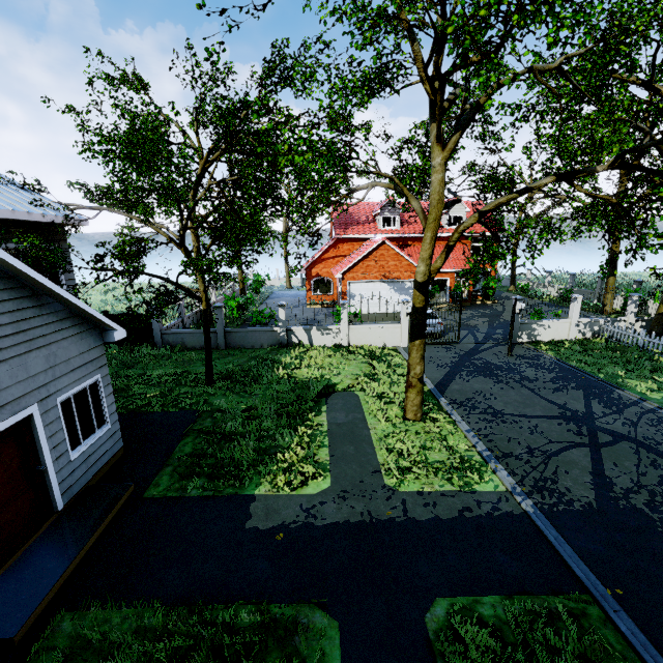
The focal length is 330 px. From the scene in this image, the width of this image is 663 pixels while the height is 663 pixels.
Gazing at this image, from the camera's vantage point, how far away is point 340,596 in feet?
17.0

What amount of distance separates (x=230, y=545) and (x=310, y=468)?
2464 mm

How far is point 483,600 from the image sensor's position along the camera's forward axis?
511 centimetres

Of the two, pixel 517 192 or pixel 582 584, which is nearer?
pixel 582 584

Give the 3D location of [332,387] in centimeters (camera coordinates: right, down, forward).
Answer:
(2, 219, 1284)

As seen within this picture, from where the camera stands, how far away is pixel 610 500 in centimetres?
714

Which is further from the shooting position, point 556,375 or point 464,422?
point 556,375

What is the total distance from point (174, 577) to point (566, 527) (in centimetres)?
725

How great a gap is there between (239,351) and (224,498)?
10583mm

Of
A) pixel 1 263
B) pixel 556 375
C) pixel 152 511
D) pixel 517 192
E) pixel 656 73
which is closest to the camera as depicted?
pixel 1 263

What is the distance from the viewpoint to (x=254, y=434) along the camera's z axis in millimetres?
9398

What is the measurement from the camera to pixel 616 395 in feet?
39.6

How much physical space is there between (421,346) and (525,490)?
4294mm

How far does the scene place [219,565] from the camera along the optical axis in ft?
18.4

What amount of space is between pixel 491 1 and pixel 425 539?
1041 cm

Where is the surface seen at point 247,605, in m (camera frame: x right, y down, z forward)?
(-1.27, 4.13, 5.00)

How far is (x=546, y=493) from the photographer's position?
7.39 meters

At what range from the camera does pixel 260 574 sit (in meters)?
5.47

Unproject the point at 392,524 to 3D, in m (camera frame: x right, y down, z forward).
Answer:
(1.18, 3.77, 6.48)

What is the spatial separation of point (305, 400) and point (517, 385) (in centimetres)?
831

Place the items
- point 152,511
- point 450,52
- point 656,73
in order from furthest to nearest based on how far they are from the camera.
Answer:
point 656,73 → point 152,511 → point 450,52

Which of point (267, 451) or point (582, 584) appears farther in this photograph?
point (267, 451)

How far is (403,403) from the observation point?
1146cm
